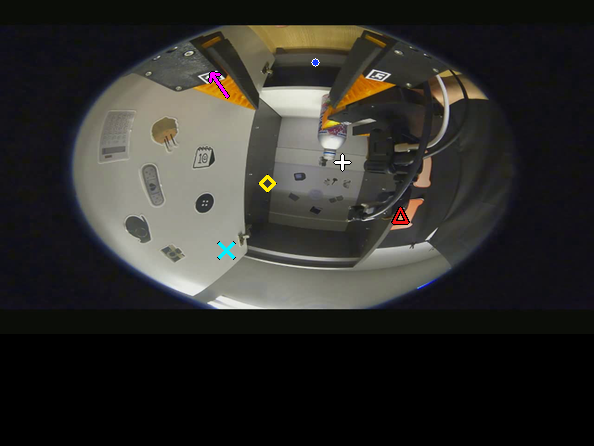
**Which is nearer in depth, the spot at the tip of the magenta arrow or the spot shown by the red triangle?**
The spot at the tip of the magenta arrow

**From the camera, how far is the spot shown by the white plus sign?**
59.8cm

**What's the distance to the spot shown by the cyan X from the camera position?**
26.3cm

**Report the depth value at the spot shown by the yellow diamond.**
58.1cm

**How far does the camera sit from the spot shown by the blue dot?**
42.4cm

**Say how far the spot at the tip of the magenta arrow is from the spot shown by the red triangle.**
111.5cm

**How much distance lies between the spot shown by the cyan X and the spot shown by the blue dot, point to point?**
71.9cm

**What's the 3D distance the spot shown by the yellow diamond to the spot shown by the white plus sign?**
32.3cm

